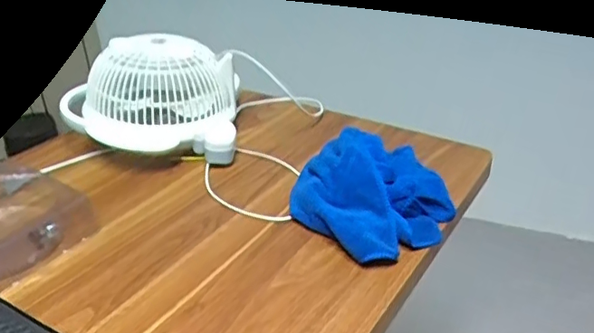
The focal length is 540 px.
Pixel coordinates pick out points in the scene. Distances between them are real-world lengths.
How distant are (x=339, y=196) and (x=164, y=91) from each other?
321 mm

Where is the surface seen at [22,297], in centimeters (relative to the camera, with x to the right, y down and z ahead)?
(-28.2, 13.4, 55.2)

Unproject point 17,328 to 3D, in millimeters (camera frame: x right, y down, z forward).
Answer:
(-242, 141, 467)

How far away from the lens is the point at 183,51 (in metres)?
0.826

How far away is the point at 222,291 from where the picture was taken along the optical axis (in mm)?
551

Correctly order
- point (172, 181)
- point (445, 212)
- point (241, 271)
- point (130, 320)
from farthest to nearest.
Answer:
1. point (172, 181)
2. point (445, 212)
3. point (241, 271)
4. point (130, 320)

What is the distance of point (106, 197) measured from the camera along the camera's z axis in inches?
28.13

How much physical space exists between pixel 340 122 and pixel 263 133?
157mm

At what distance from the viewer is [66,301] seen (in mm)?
549

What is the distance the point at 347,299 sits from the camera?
21.32 inches

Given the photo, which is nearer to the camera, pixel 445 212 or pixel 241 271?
pixel 241 271

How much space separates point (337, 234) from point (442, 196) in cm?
15.9

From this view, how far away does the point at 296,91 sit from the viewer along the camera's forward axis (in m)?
1.134

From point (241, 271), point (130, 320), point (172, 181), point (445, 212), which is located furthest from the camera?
point (172, 181)

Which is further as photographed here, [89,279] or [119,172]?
[119,172]

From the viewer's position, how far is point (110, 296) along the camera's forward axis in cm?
55.3

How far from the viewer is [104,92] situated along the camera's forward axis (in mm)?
795

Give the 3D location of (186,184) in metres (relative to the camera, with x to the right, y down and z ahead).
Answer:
(-0.155, 0.025, 0.753)

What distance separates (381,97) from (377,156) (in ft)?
0.778

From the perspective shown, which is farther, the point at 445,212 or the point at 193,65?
the point at 193,65

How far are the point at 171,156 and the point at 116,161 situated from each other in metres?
0.085

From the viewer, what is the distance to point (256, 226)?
2.157 ft

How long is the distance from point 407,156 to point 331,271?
0.692 feet
